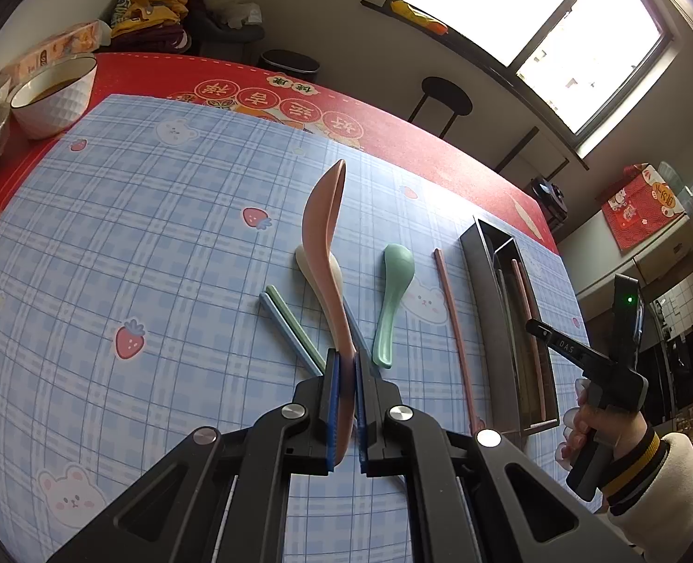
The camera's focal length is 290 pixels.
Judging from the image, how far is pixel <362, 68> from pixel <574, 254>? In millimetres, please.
1709 mm.
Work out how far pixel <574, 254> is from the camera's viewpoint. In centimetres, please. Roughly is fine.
148 cm.
